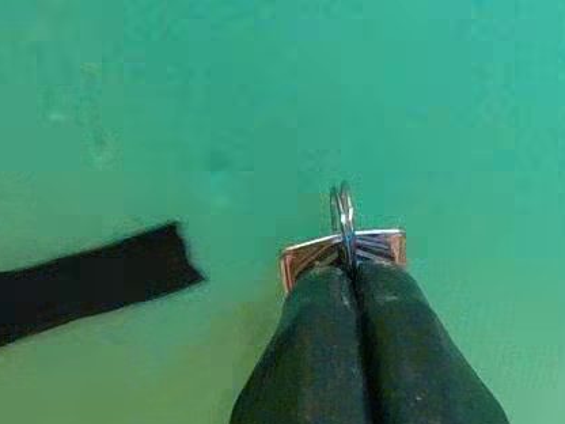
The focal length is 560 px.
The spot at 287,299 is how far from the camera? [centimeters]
9.6 centimeters or so.
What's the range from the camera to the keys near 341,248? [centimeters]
The keys near 341,248 sits about 11.2 centimeters away.
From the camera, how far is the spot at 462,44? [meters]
0.112 meters.
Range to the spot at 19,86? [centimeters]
Maybe 9.5 centimeters.
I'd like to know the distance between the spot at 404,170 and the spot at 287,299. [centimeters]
~4.0 centimeters
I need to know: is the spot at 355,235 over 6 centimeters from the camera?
Yes
